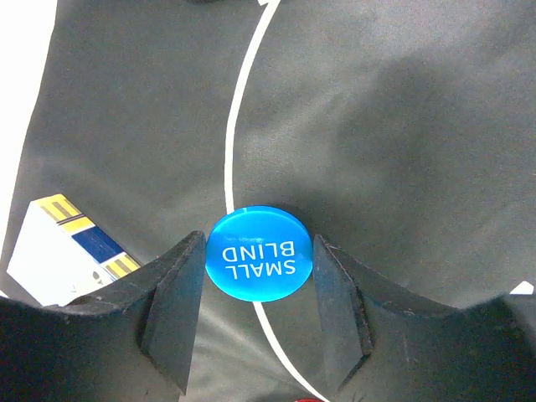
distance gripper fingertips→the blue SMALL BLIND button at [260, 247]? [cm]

0.8 centimeters

